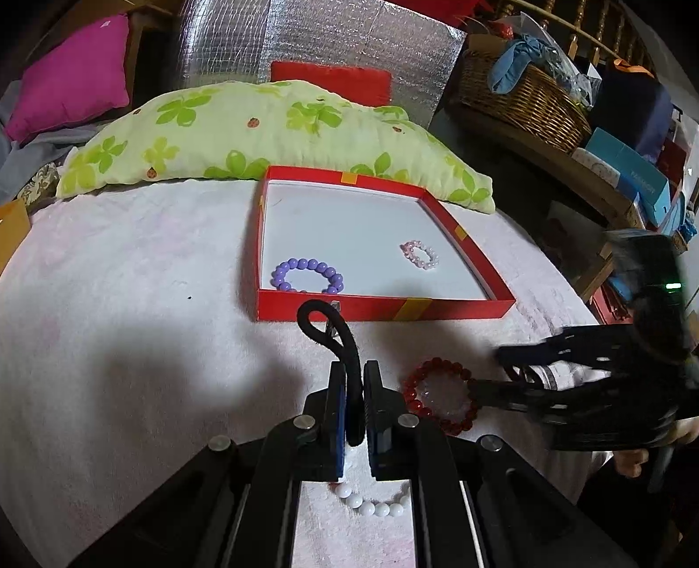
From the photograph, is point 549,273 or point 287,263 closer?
point 287,263

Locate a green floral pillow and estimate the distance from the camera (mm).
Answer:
(262, 133), 350 mm

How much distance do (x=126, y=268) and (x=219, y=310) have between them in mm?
116

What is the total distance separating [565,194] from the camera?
2.278ft

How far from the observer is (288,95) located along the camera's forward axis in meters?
0.424

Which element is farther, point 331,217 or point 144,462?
point 331,217

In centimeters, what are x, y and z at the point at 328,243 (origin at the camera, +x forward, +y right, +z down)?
(28.7, -2.2, -4.4)

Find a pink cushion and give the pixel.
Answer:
(73, 85)

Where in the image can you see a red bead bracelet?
(439, 400)

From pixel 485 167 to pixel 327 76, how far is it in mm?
789

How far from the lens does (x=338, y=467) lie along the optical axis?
64 millimetres

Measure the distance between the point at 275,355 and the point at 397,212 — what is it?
28.6 cm

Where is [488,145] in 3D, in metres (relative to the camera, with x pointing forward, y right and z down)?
(0.979, 0.613, -0.624)

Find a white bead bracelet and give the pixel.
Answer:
[373,504]

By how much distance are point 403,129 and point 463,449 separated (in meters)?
0.520

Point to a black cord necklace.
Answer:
(333, 332)

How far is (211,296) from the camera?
0.668ft

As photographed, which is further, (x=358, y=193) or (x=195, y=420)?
(x=358, y=193)

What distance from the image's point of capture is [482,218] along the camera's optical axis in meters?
0.537

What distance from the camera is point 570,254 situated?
68.3 cm

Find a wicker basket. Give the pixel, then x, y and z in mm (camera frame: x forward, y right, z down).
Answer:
[523, 103], at (517, 485, -520)

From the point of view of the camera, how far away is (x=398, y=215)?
38.4 cm

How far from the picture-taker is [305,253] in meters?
0.265
